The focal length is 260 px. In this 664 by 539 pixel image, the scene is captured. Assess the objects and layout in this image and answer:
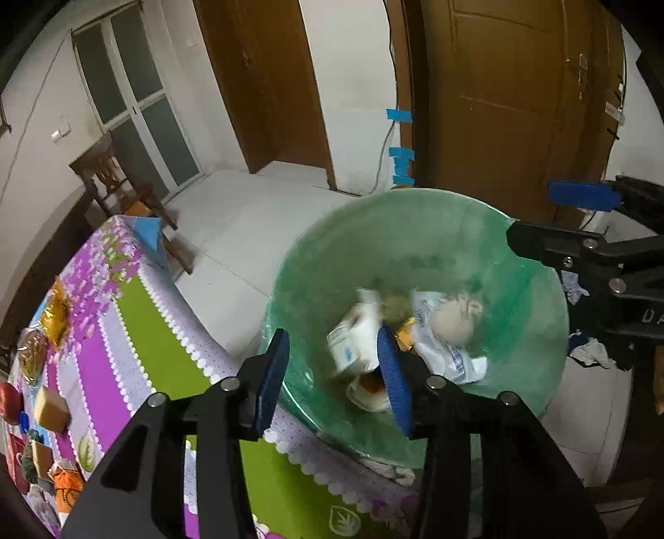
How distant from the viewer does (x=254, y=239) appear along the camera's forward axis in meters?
1.422

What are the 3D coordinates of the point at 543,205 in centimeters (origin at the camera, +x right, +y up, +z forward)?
(108.9, 36.9, 96.0)

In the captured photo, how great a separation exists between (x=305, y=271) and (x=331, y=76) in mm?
1222

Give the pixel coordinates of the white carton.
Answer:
[353, 346]

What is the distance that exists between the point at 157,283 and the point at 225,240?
134.2 cm

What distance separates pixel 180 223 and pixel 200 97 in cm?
112.8

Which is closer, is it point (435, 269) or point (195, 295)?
point (435, 269)

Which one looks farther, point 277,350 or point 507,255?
point 507,255

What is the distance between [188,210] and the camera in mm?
1824

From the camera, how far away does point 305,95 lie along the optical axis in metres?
1.367

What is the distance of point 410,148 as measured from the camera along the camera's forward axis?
3.474ft

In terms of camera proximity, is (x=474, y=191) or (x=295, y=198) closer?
(x=474, y=191)

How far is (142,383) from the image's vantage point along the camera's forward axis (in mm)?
145

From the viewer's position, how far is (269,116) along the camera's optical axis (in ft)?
5.504

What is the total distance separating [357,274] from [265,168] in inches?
80.23

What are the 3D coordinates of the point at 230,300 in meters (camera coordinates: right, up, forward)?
(-0.509, -0.120, 1.178)

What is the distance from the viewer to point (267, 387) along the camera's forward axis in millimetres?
74

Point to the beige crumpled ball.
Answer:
(454, 319)

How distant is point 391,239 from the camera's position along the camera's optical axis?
28.5cm

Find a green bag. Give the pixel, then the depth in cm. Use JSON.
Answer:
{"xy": [415, 232], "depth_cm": 28.1}
